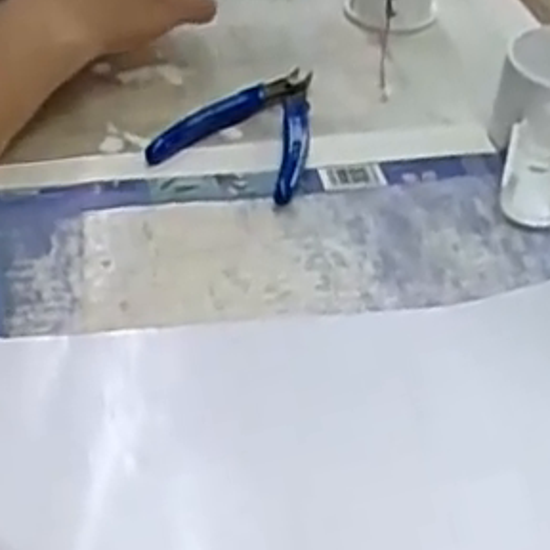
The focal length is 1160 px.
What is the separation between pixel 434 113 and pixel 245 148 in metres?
0.113

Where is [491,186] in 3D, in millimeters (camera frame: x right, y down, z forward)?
(111, -46, 605)

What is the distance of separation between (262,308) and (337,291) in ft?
0.126

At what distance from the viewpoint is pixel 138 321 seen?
0.506 metres

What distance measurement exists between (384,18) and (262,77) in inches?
3.79

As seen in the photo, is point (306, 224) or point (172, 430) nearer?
point (172, 430)

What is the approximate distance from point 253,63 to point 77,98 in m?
0.114

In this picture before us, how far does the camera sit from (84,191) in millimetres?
572

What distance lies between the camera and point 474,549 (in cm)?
43.6

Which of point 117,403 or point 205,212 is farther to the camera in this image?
point 205,212

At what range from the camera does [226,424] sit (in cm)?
45.7

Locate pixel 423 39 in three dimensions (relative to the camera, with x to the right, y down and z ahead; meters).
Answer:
(0.090, -0.144, 0.709)

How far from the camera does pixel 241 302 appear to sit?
521 millimetres

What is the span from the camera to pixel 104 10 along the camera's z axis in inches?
23.91

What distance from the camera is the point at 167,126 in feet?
1.984

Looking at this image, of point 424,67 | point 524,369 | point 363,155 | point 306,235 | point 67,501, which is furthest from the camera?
point 424,67

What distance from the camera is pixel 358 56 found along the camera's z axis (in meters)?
0.693

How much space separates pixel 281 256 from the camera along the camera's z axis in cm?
54.9

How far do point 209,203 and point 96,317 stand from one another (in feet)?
0.326

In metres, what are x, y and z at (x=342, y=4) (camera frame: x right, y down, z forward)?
(0.043, -0.170, 0.726)

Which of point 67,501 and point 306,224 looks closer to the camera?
point 67,501

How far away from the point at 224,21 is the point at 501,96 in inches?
7.30

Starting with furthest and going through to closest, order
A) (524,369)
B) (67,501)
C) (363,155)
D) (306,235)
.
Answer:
(363,155)
(306,235)
(524,369)
(67,501)
